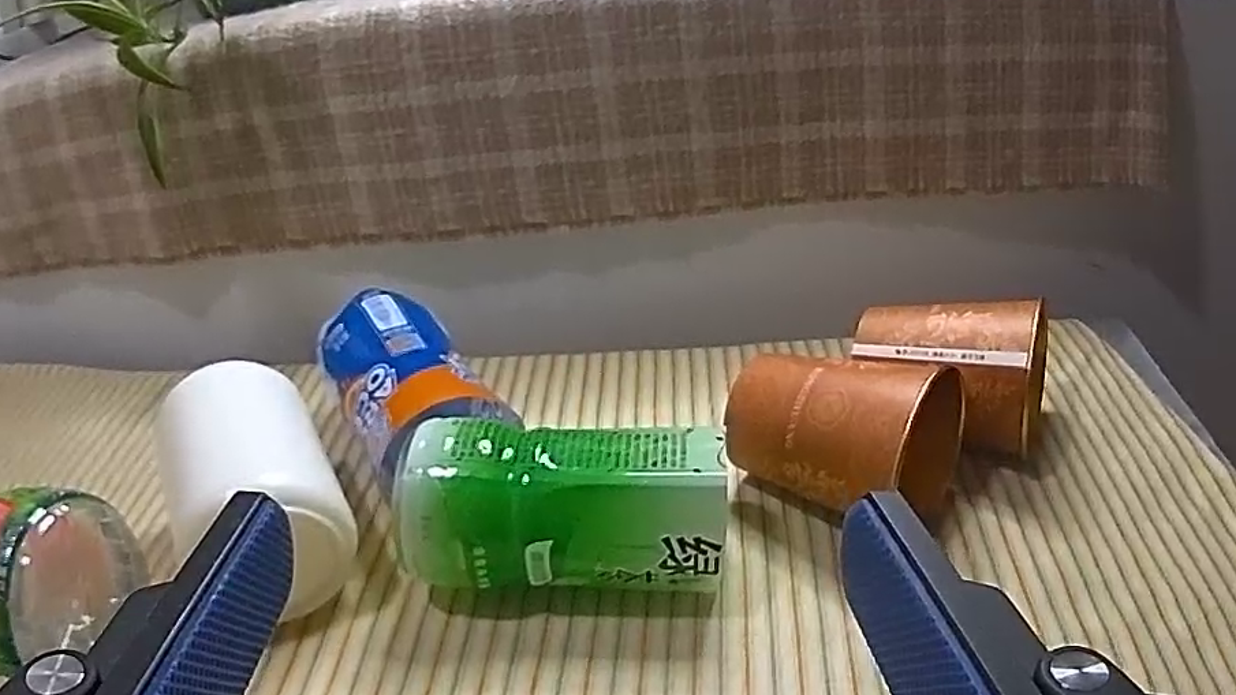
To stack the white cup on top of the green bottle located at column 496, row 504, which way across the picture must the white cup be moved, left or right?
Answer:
Right.
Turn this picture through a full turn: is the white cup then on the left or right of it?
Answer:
Left.
